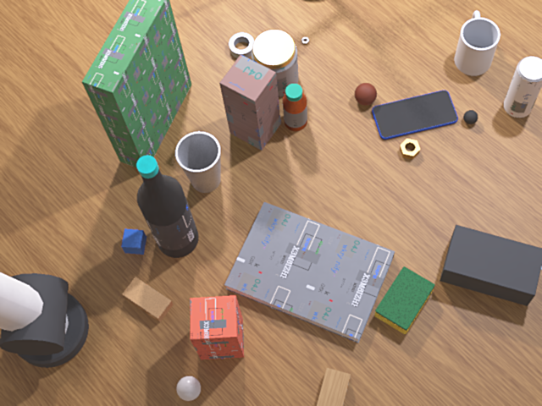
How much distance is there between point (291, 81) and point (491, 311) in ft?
1.831

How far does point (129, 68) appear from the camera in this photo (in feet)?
4.581

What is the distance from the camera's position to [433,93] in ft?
5.419

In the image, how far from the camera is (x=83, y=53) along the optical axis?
1.744 meters

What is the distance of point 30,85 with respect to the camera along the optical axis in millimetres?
1721

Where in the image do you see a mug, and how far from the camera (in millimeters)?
(478, 38), 1674 millimeters

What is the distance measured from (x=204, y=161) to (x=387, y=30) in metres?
0.458

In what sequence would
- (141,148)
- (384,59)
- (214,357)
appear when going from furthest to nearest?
(384,59)
(141,148)
(214,357)

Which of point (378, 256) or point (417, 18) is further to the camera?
point (417, 18)

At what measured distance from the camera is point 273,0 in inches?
69.68

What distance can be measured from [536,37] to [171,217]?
820mm

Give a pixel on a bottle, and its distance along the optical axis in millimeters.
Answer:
[295,107], 1569 millimeters

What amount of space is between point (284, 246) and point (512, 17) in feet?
2.180

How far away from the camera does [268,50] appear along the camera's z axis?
158.8 centimetres

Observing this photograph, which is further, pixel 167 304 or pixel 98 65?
pixel 167 304

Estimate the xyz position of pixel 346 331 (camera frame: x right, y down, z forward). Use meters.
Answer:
(0.127, 0.215, 1.458)

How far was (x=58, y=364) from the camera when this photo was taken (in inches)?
58.20

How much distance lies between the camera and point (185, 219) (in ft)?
4.728

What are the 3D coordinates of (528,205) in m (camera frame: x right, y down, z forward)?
(0.460, 0.004, 1.558)
